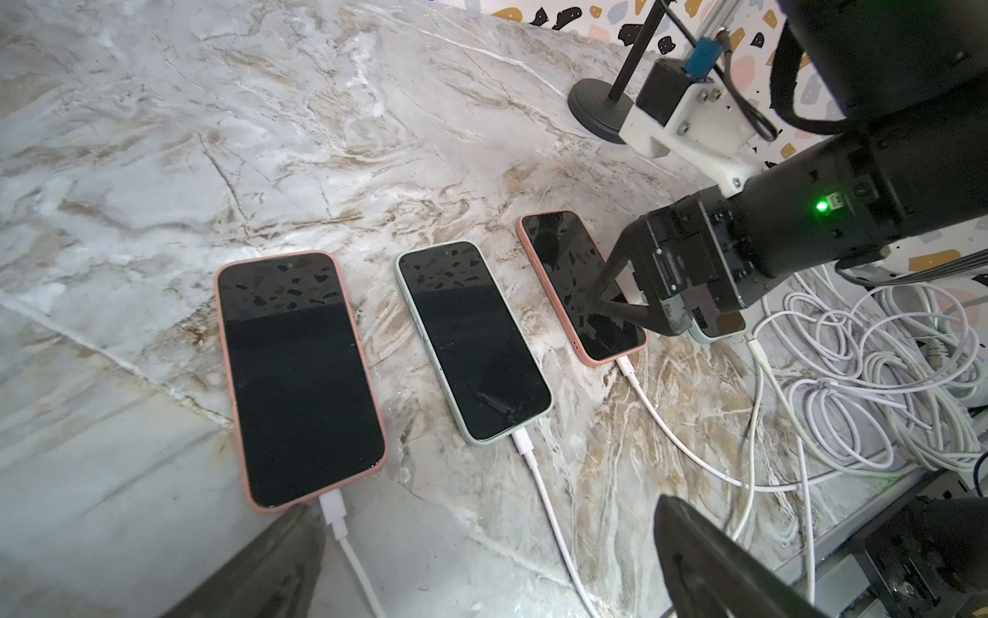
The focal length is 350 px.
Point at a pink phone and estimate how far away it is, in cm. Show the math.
Location: (561, 247)
Edge pixels: (540, 213), (618, 357)
Apparent span = √((618 - 540)² + (357 - 213)²) = 164 px
True span ≈ 14.3 cm
Depth = focal length · true span / apparent span = 350 · 14.3 / 164 = 30.5 cm
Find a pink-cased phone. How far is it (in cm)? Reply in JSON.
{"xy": [588, 361], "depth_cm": 28.1}
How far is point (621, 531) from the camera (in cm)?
23.4
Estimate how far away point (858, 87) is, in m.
0.13
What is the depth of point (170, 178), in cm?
24.5
